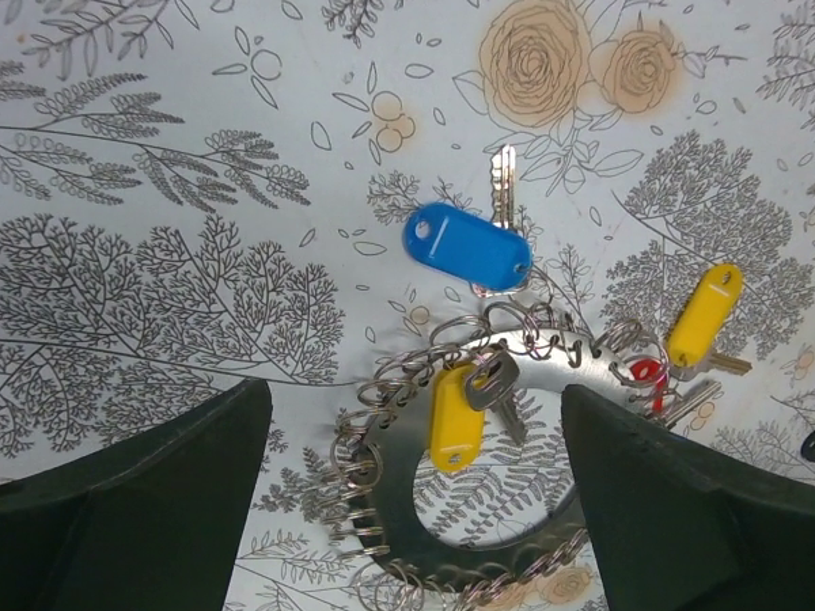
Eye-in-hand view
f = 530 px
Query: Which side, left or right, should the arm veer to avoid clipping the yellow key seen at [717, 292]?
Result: left
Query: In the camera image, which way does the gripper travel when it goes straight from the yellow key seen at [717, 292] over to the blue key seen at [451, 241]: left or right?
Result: left
